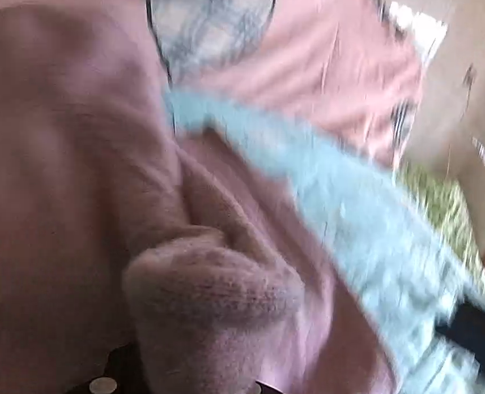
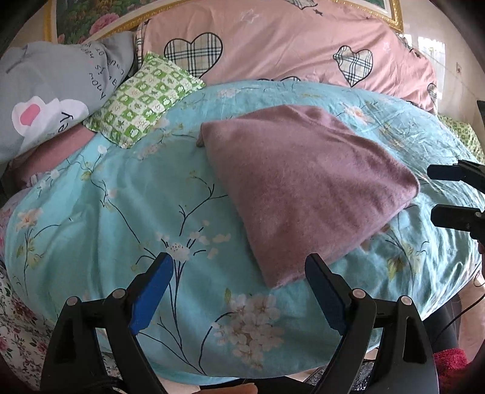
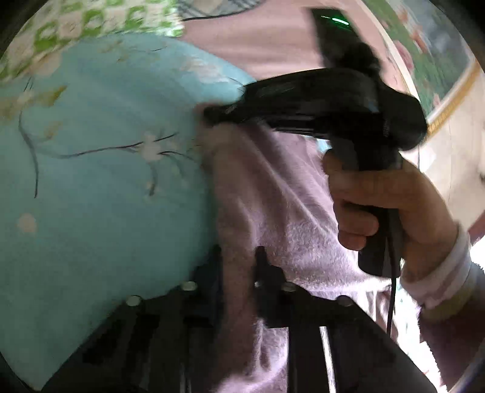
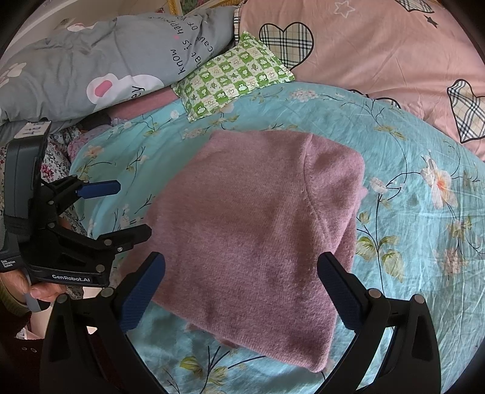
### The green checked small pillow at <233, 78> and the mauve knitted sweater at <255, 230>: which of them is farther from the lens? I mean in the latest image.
green checked small pillow

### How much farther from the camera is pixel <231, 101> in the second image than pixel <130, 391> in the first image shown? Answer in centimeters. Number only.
39.9

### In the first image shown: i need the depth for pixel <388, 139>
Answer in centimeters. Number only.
75.1

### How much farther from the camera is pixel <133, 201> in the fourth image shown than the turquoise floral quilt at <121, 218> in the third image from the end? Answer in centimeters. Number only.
6.5

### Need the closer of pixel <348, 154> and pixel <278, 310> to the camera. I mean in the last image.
pixel <278, 310>

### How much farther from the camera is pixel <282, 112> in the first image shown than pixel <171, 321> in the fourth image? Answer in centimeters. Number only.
42.6

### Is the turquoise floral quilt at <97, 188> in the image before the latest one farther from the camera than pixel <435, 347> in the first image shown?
No.

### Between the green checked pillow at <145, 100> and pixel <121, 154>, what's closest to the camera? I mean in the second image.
pixel <121, 154>

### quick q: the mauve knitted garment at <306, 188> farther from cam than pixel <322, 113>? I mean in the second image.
No.

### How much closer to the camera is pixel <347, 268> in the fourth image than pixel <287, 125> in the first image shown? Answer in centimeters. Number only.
43.7

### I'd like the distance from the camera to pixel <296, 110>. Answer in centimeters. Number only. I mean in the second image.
29.6

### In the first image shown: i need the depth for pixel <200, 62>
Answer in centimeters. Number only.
45.3

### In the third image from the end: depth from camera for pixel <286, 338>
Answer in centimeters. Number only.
12.8

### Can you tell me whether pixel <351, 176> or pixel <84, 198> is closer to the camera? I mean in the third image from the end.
pixel <351, 176>

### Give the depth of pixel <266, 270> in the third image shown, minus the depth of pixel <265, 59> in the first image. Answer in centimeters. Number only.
-41.0

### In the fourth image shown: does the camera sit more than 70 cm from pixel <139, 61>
No.

